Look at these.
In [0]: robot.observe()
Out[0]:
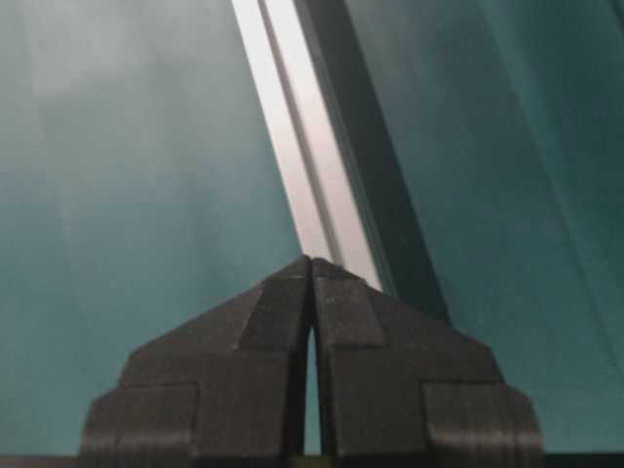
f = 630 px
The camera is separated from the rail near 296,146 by 278 mm.
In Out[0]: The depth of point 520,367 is 299 mm.
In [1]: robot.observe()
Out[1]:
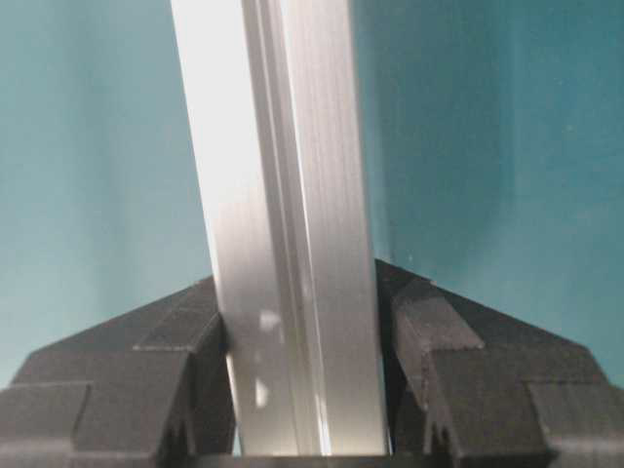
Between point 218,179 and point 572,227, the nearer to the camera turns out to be point 218,179.
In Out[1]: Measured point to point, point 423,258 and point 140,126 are 134 mm apart.
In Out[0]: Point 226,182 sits 341 mm from the camera.
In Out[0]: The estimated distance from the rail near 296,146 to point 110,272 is 138 mm.
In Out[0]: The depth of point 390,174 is 323 mm.
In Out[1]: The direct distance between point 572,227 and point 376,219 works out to 85 mm.
